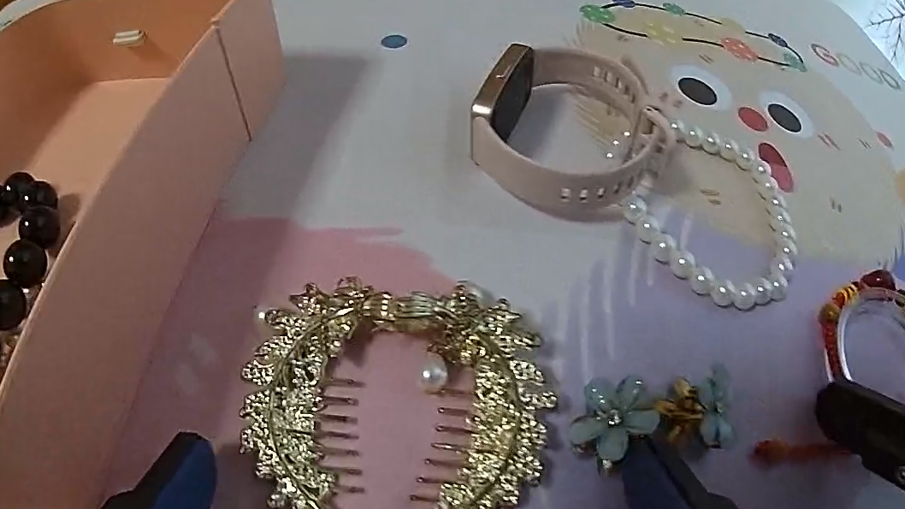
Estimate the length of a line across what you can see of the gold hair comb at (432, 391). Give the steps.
Actual size: about 7.1 cm
Edges: (274, 483), (534, 333)
Size in pixels = sqrt((534 - 274)^2 + (483 - 333)^2) = 300 px
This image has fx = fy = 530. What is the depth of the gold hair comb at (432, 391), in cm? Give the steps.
Depth = focal length * actual size / size in pixels = 530 * 7.1 / 300 = 12.5 cm
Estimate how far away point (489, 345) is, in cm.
12.4
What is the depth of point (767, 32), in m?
0.22
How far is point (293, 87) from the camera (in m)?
0.18
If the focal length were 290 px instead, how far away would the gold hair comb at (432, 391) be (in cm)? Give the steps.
Depth = focal length * actual size / size in pixels = 290 * 7.1 / 300 = 6.9 cm
